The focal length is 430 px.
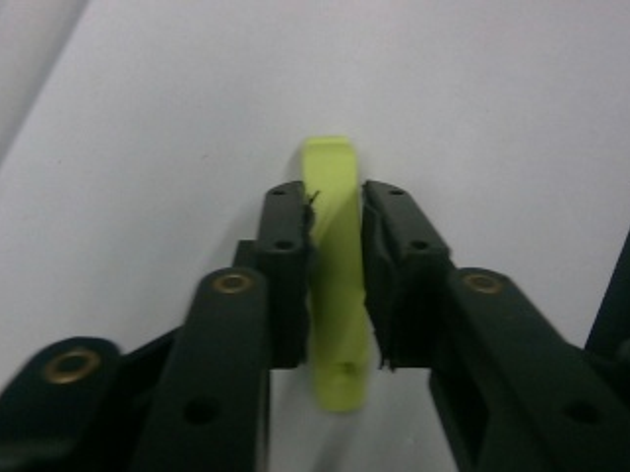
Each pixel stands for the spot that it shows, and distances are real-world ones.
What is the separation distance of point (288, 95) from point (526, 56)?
0.224 ft

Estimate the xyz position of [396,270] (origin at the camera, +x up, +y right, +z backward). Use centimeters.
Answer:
(-0.6, 1.4, -7.2)

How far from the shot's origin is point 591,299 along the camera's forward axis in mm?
116

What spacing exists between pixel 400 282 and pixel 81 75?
0.097m

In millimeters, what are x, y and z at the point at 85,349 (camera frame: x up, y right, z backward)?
(-15, -30, -55)

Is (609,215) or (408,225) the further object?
(609,215)

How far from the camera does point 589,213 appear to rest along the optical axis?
118 millimetres

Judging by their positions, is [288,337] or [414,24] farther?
[414,24]

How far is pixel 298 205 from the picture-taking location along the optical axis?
86mm

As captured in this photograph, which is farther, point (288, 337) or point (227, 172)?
point (227, 172)

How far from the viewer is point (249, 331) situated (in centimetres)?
5.5

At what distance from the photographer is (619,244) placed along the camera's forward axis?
11.8cm

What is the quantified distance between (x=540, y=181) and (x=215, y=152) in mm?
88

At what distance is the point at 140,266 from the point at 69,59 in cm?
5.7

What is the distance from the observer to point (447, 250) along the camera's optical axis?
71mm

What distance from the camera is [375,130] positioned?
0.114 m

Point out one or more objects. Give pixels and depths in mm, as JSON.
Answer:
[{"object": "small yellow-green strip", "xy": [335, 286], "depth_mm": 92}]

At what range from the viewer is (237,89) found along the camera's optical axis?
0.112 metres
